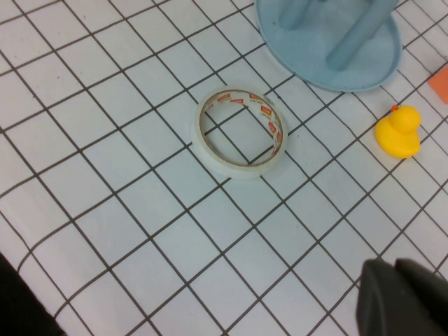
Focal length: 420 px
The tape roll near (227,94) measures 9.1 centimeters across.
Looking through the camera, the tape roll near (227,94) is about 42.0 centimeters away.
